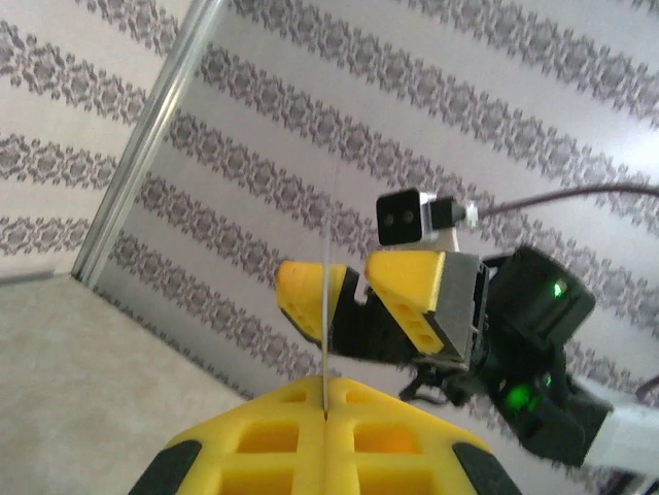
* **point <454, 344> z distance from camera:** 0.20 meters
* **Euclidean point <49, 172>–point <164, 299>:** 0.30 meters
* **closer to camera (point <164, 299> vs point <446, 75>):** point <446, 75>
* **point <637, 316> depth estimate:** 0.63 meters
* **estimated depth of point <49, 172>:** 0.64 meters
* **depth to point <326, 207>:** 0.72 meters
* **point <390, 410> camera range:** 0.07 meters
